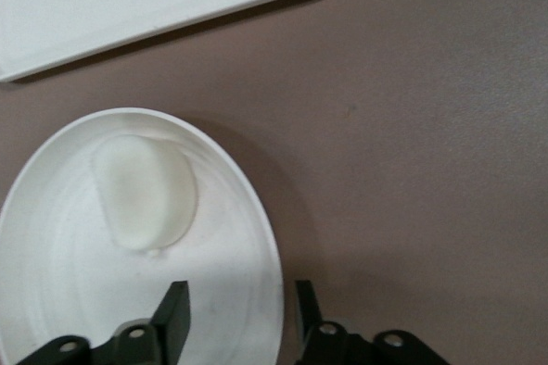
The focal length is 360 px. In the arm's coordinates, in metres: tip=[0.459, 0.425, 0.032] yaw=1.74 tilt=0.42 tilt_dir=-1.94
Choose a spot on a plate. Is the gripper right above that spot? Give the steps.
Plate: at (63, 282)
Spot straight below the gripper: (254, 290)
Offset right in the picture ≈ -0.129 m
Offset up in the picture ≈ -0.003 m
Picture right, in the arm's axes = (cos(yaw), sin(yaw)) = (cos(1.74), sin(1.74)) = (-0.168, 0.986)
Picture up, in the arm's axes = (-sin(yaw), cos(yaw)) = (-0.986, -0.168)
Move = offset right · picture right + offset up · picture up = -0.129 · (-0.168, 0.986) + (-0.003) · (-0.986, -0.168) = (0.025, -0.127) m
Target = tip + move = (0.459, 0.425) + (0.025, -0.127) = (0.484, 0.298) m
Length of the move = √(0.025² + (-0.127)²) = 0.129 m
Lined up (within 0.02 m)? 0.129 ≥ 0.02, so no
